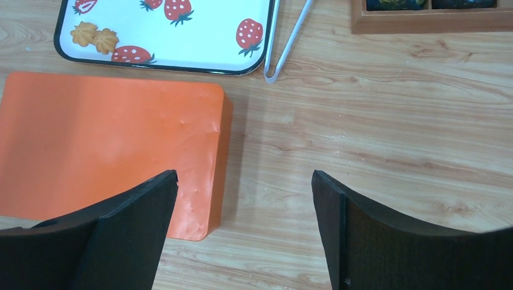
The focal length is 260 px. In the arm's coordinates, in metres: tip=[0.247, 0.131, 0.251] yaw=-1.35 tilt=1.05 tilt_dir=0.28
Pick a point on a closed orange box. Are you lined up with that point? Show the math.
Closed orange box: at (102, 139)
Spot straight below the gripper: (266, 186)
Error right in the picture ≈ -0.211 m
Error up in the picture ≈ 0.058 m
Picture right, in the arm's axes = (cos(yaw), sin(yaw)) = (cos(-1.35), sin(-1.35)) = (0.219, -0.976)
Picture up, in the arm's axes = (-sin(yaw), cos(yaw)) = (0.976, 0.219)
Move = error right × picture right + error up × picture up = -0.211 × (0.219, -0.976) + 0.058 × (0.976, 0.219) = (0.010, 0.219) m
New position = tip + move = (0.247, 0.131) + (0.010, 0.219) = (0.257, 0.350) m
Length of the move = √(0.010² + 0.219²) = 0.219 m
Lined up (within 0.02 m)? 0.219 ≥ 0.02, so no
